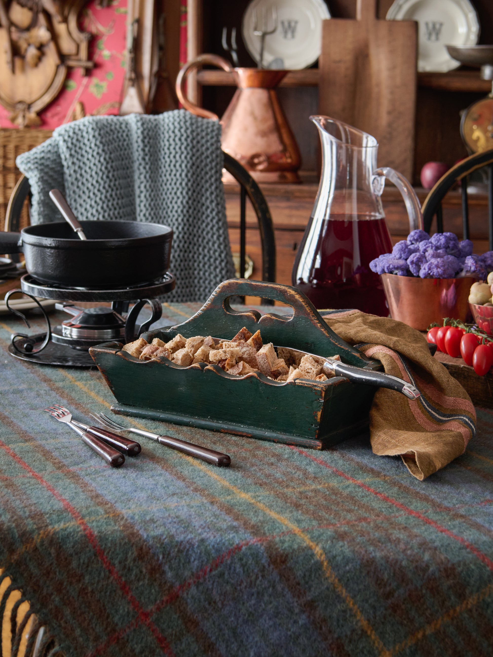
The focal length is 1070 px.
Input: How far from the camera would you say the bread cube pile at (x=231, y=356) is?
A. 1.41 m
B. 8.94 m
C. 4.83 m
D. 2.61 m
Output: A. 1.41 m
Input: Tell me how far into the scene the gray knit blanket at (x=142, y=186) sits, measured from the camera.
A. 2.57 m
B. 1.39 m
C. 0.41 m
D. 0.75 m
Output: A. 2.57 m
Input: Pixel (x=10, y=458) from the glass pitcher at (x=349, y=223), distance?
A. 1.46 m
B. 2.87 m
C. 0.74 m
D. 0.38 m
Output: C. 0.74 m
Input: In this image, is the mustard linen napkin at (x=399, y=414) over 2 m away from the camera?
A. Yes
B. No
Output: B. No
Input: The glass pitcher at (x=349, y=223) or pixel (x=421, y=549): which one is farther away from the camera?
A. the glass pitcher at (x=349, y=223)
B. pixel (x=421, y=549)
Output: A. the glass pitcher at (x=349, y=223)
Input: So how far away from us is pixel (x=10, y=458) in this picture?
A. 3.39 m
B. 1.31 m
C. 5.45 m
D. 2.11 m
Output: B. 1.31 m
